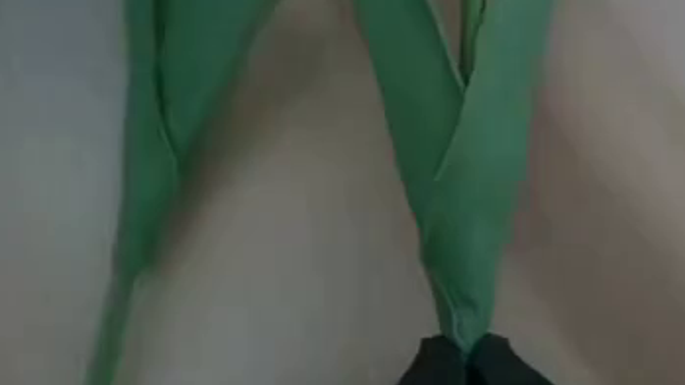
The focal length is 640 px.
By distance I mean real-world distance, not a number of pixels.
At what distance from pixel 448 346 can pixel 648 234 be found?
53 millimetres

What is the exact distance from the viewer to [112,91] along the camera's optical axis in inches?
5.43

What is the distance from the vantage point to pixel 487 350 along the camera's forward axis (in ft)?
0.308

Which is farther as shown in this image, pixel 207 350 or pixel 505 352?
pixel 207 350

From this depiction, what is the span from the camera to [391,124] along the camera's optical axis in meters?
0.131

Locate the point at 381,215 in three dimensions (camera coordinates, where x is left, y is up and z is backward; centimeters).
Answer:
(-0.8, -0.5, -12.6)

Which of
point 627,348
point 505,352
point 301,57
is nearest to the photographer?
point 505,352

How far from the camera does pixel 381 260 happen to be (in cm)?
12.3

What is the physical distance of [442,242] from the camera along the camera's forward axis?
0.399ft

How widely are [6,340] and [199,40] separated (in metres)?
0.070

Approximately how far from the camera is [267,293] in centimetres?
12.2

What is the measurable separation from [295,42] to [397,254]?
5.0 centimetres

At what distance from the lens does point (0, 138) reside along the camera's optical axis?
13.6 centimetres

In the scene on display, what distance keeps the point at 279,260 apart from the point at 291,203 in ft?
0.038

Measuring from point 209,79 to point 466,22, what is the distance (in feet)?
0.180

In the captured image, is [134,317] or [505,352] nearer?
[505,352]

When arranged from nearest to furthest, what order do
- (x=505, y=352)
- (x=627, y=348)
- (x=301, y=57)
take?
(x=505, y=352) → (x=627, y=348) → (x=301, y=57)

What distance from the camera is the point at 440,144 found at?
12.8 centimetres

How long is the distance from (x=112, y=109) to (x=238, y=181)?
31mm

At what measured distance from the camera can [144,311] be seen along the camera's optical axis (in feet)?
0.402

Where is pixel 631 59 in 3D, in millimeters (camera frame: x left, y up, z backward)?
(-62, 28, -133)

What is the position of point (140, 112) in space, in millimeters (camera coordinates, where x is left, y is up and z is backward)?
(40, 16, -135)
